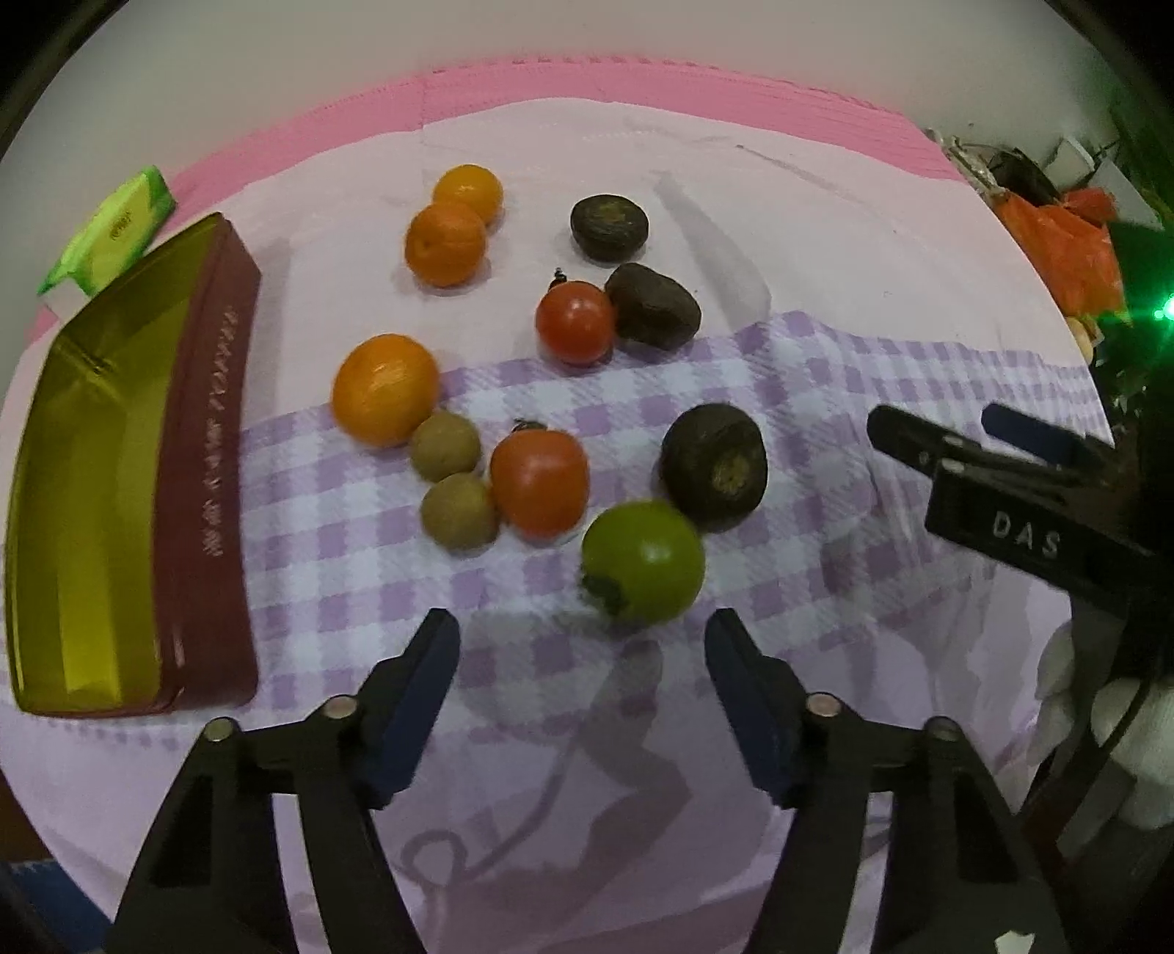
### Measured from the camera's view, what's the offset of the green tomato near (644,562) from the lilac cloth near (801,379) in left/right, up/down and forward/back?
0.072 metres left, 0.065 metres down, 0.045 metres back

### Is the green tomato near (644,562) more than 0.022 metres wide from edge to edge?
yes

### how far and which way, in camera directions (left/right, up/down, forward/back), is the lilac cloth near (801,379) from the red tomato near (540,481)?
0.100 metres right, 0.043 metres up, 0.035 metres forward

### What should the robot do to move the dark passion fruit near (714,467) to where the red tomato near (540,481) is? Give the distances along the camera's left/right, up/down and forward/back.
0.053 metres left, 0.005 metres down, 0.007 metres back

